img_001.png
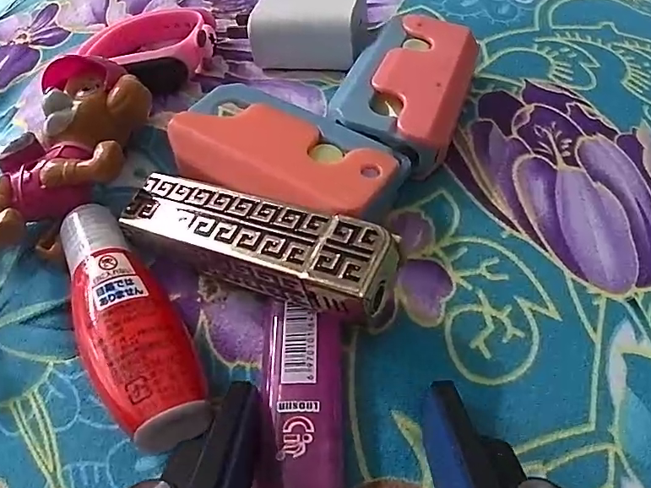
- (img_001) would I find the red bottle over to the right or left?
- Left
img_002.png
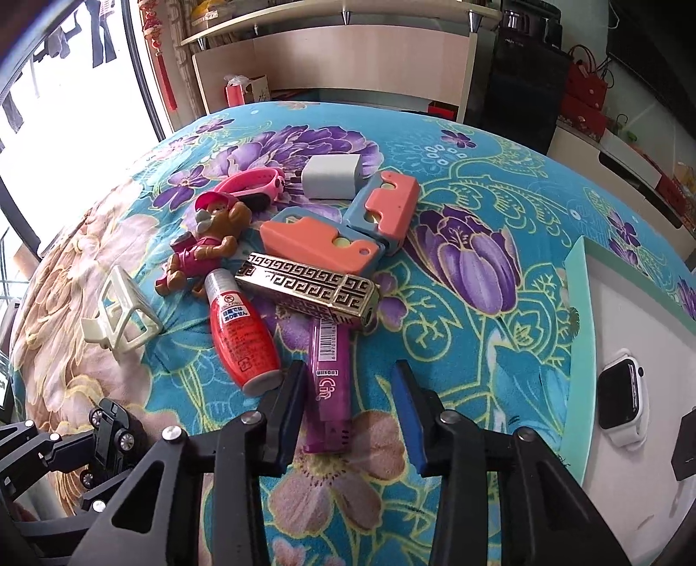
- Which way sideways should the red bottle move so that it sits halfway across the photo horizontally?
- Right
